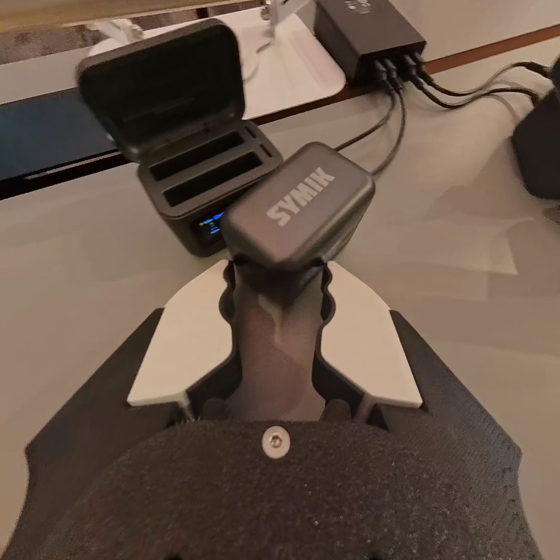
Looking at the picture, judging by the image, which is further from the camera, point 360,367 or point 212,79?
point 212,79

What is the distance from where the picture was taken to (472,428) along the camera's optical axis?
0.06 metres

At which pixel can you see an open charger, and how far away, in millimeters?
[178, 224], 123 millimeters

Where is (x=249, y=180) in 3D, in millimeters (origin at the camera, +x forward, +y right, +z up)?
(126, -16, 54)

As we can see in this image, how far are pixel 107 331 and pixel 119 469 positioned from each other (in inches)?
5.04

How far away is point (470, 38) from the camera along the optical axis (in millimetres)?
259

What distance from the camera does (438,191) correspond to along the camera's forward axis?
0.613 feet

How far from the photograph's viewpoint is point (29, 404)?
13.2 centimetres

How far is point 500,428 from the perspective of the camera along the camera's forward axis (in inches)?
5.04

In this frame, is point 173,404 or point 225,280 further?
point 225,280

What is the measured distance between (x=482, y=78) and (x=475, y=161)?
0.12 metres

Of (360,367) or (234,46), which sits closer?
(360,367)

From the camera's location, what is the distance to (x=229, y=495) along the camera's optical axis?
42 millimetres

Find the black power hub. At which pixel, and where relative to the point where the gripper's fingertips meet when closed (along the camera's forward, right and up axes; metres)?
(366, 36), offset (0.070, 0.080, 0.212)

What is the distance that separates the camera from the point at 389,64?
20.9 centimetres

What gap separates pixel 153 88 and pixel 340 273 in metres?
0.13

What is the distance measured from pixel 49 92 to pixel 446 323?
39.0 cm

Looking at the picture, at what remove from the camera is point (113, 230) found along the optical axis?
0.563 ft

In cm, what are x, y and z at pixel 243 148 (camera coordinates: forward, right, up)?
(13.5, -2.1, 7.5)

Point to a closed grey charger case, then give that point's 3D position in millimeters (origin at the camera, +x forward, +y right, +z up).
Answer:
(300, 203), at (106, 9, 35)
